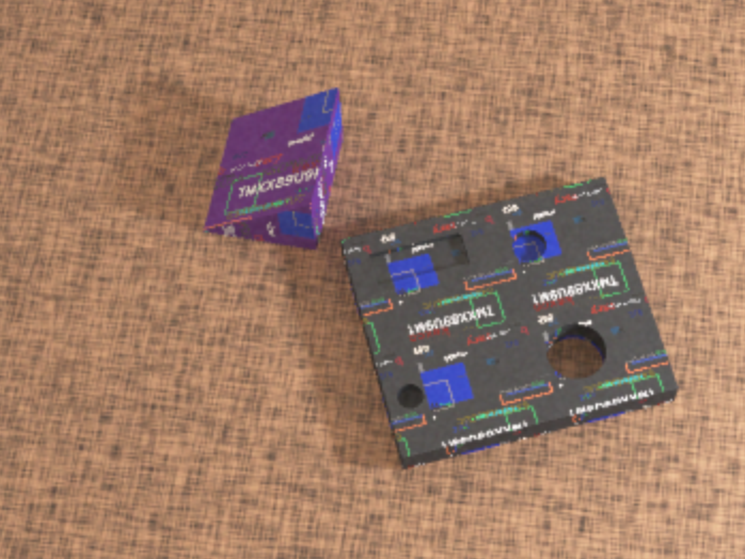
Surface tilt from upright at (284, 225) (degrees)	0
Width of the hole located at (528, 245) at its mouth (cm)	2
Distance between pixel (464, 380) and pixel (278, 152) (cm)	18
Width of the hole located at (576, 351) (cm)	3
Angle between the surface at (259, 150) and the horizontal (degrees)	39
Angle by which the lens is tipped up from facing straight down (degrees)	27
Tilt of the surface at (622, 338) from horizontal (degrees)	0
